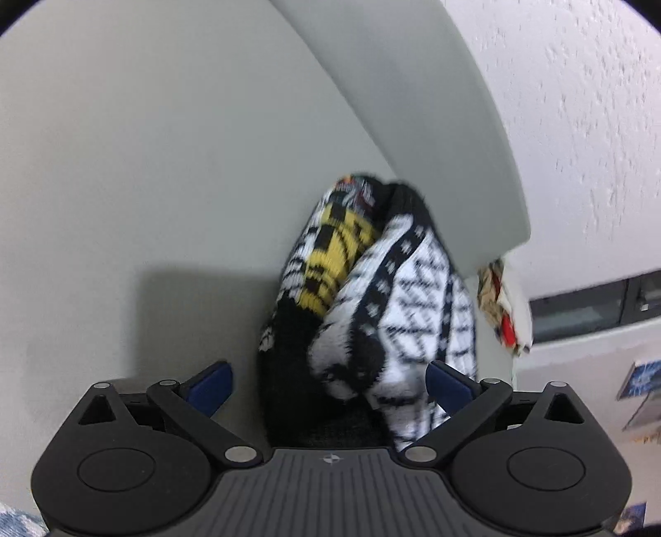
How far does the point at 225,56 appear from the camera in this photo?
26.1 centimetres

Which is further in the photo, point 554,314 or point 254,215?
point 554,314

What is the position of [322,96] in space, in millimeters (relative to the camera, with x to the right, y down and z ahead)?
(-15, -279, 400)

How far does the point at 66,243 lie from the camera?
127 millimetres

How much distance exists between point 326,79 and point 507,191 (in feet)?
1.41

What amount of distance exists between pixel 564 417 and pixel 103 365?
20.8 cm

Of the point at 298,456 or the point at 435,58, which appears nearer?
the point at 298,456

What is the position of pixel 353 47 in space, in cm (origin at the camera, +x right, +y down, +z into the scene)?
(3.4, -39.7, 40.7)

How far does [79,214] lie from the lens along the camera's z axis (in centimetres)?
13.5

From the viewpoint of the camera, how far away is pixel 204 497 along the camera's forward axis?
0.04 m

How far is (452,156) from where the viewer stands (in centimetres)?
52.8

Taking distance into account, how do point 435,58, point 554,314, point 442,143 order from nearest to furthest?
1. point 435,58
2. point 442,143
3. point 554,314

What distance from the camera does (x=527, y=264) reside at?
0.83 metres

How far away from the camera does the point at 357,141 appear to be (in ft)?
1.50

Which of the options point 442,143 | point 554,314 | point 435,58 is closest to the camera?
point 435,58

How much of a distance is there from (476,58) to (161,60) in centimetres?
59.2

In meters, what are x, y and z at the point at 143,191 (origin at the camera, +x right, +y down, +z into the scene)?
(-0.127, -0.064, 0.175)

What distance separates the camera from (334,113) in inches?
16.45

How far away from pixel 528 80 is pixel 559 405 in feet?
2.31

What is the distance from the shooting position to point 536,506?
0.04m

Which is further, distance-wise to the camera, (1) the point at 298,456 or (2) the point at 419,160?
(2) the point at 419,160

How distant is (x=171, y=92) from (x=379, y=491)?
294 millimetres

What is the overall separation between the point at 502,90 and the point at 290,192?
559mm
